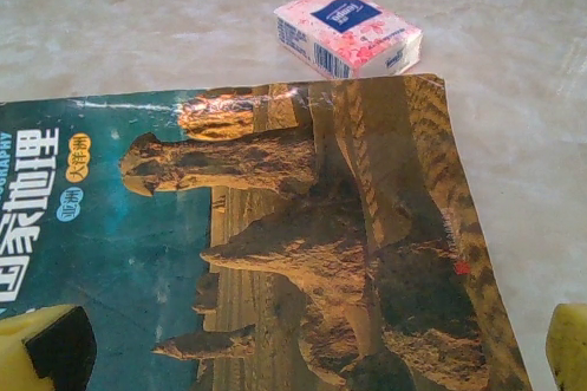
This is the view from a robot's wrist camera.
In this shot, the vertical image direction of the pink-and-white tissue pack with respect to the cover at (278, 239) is up.
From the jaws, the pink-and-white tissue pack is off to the right as seen in the photo.
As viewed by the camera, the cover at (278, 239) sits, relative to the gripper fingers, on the left.
